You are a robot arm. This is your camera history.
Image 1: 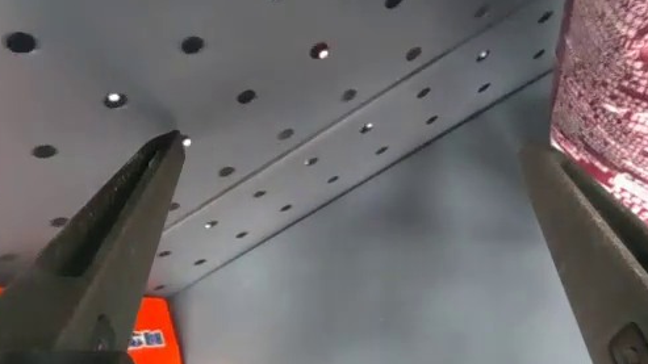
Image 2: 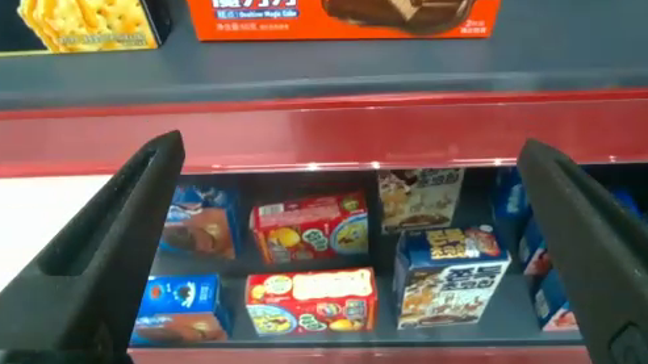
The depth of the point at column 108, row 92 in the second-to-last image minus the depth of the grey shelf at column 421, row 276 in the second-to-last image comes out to -8 cm.
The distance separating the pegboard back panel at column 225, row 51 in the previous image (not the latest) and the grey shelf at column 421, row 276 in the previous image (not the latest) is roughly 12 cm.
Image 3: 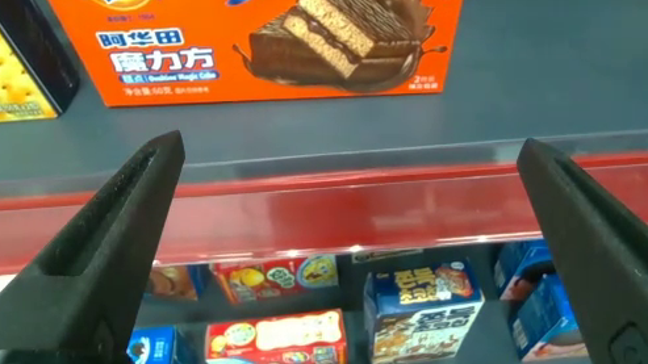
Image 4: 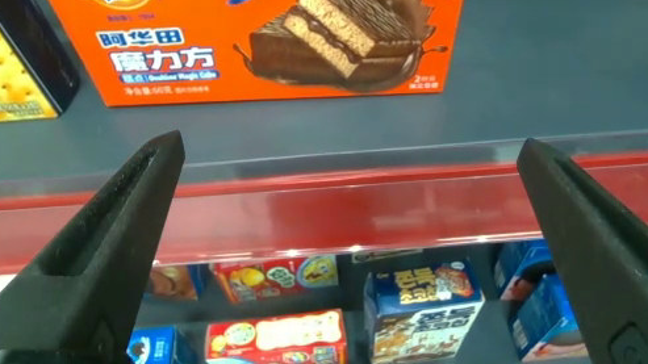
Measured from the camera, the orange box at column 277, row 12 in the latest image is 17 cm away.
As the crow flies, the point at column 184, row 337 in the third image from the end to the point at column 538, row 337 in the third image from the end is 40 cm.
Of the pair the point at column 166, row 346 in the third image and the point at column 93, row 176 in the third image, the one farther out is the point at column 166, row 346 in the third image.
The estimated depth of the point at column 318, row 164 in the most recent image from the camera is 18 cm.
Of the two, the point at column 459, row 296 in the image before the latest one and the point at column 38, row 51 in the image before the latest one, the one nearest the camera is the point at column 38, row 51 in the image before the latest one.
